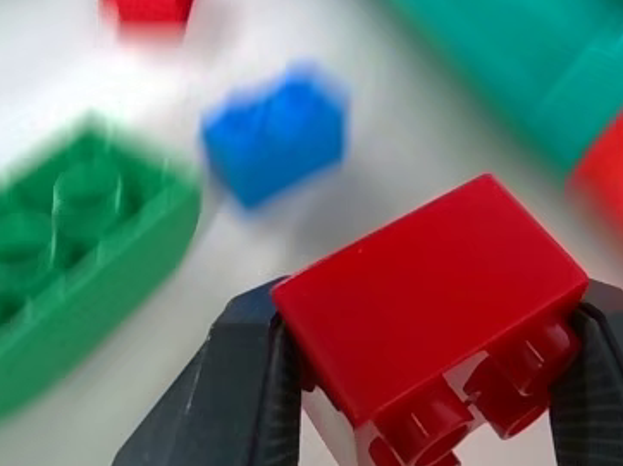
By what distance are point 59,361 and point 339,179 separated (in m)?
0.080

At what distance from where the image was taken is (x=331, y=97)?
0.167 meters

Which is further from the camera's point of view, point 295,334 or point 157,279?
point 157,279

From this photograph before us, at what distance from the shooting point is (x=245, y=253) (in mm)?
164

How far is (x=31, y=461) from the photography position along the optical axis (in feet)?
0.439

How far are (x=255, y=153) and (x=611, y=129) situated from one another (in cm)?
7.8

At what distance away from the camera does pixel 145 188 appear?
14.6 centimetres

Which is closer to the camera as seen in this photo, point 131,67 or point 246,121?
point 246,121

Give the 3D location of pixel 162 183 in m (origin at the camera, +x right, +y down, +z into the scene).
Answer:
(-0.030, -0.010, 0.144)

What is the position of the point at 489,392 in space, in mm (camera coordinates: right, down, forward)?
(22, 20, 83)

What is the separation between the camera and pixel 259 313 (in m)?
0.084

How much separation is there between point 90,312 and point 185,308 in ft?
0.078

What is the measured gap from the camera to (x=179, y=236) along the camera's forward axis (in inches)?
5.87

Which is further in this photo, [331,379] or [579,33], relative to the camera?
[579,33]

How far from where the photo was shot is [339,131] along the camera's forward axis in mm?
171

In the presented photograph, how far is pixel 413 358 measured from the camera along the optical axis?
0.247 ft

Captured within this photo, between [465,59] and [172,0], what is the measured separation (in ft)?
0.307

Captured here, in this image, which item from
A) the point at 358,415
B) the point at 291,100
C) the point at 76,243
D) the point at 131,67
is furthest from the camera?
the point at 131,67

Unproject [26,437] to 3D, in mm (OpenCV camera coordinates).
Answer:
(-55, 40, 137)

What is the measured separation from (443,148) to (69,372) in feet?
0.350

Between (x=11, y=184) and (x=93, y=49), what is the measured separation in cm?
8.6

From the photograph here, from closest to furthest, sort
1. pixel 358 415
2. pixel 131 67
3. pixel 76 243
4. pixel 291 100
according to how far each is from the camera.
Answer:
1. pixel 358 415
2. pixel 76 243
3. pixel 291 100
4. pixel 131 67

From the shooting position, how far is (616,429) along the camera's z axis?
0.066 metres
